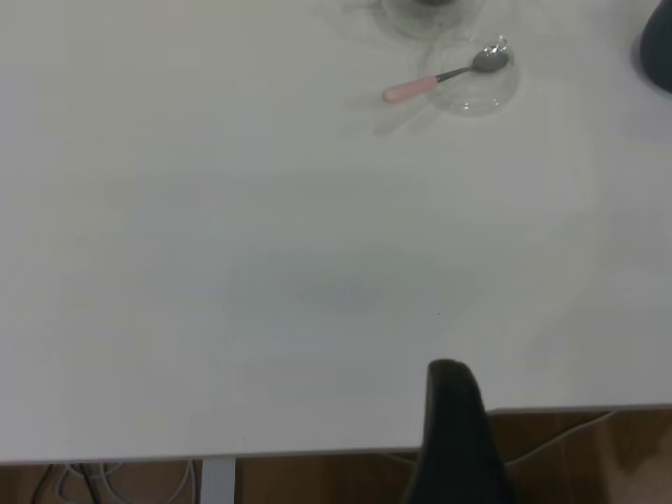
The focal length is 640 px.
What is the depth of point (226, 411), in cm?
45.8
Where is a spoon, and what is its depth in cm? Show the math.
Position in the image: (490, 60)
Endpoints: (389, 101), (506, 53)
Size in pixels = sqrt((506 - 389)**2 + (101 - 53)**2) = 126 px
Actual size ~ 12.1 cm
Distance from the camera = focal length * actual size / size in pixels = 640 * 12.1 / 126 = 61.5 cm
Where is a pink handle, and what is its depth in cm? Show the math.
Position in the image: (410, 89)
Endpoints: (383, 97), (437, 81)
Size in pixels = sqrt((437 - 383)**2 + (97 - 81)**2) = 56 px
Actual size ~ 5.1 cm
Distance from the camera = focal length * actual size / size in pixels = 640 * 5.1 / 56 = 58.3 cm
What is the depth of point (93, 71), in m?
0.58
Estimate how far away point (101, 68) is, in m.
0.58
